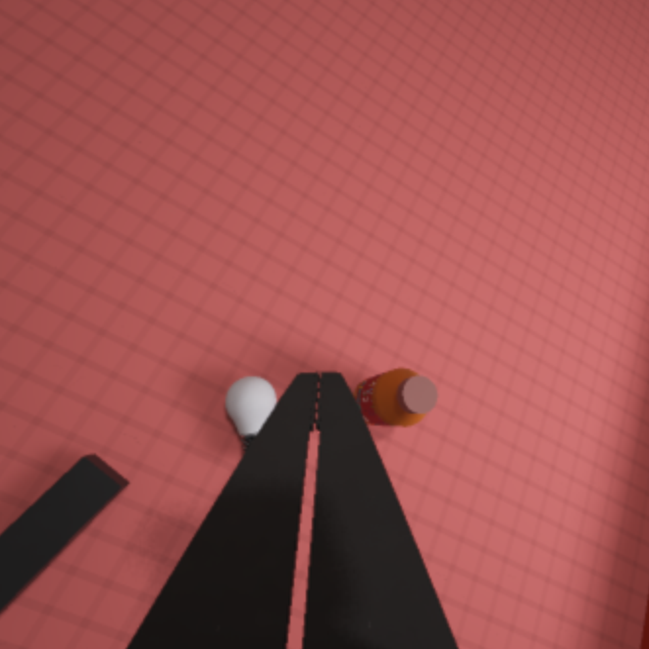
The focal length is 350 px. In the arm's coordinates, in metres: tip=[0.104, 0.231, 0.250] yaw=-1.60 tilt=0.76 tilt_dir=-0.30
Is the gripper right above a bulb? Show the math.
Bulb: pixel (249, 406)
Going straight down, the gripper lands at: (280, 400)
Gap right in the image ≈ -0.029 m
Gap up in the image ≈ -0.007 m
Image right, in the arm's axes = (cos(yaw), sin(yaw)) = (cos(-1.60), sin(-1.60)) = (-0.029, -1.000)
Image up, in the arm's axes = (-sin(yaw), cos(yaw)) = (1.000, -0.029)
Move = gap right × image right + gap up × image up = -0.029 × (-0.029, -1.000) + (-0.007) × (1.000, -0.029) = (-0.006, 0.029) m
Goal = tip + move = (0.104, 0.231) + (-0.006, 0.029) = (0.098, 0.260) m
Length of the move = √((-0.006)² + 0.029²) = 0.030 m
Lined up (within 0.02 m)? 0.030 ≥ 0.02, so no
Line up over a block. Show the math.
Block: pixel (34, 540)
Going straight down, the gripper lands at: (280, 400)
Gap right in the image ≈ -0.179 m
Gap up in the image ≈ -0.103 m
Image right, in the arm's axes = (cos(yaw), sin(yaw)) = (cos(-1.60), sin(-1.60)) = (-0.029, -1.000)
Image up, in the arm's axes = (-sin(yaw), cos(yaw)) = (1.000, -0.029)
Move = gap right × image right + gap up × image up = -0.179 × (-0.029, -1.000) + (-0.103) × (1.000, -0.029) = (-0.098, 0.182) m
Goal = tip + move = (0.104, 0.231) + (-0.098, 0.182) = (0.006, 0.413) m
Length of the move = √((-0.098)² + 0.182²) = 0.207 m
Lined up before moving (within 0.02 m)? 0.207 ≥ 0.02, so no
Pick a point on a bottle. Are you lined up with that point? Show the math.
Bottle: pixel (395, 399)
Going straight down, the gripper lands at: (280, 400)
Gap right in the image ≈ 0.085 m
Gap up in the image ≈ -0.004 m
Image right, in the arm's axes = (cos(yaw), sin(yaw)) = (cos(-1.60), sin(-1.60)) = (-0.029, -1.000)
Image up, in the arm's axes = (-sin(yaw), cos(yaw)) = (1.000, -0.029)
Move = gap right × image right + gap up × image up = 0.085 × (-0.029, -1.000) + (-0.004) × (1.000, -0.029) = (-0.006, -0.085) m
Goal = tip + move = (0.104, 0.231) + (-0.006, -0.085) = (0.098, 0.146) m
Length of the move = √((-0.006)² + (-0.085)²) = 0.085 m
Lined up (within 0.02 m)? 0.085 ≥ 0.02, so no
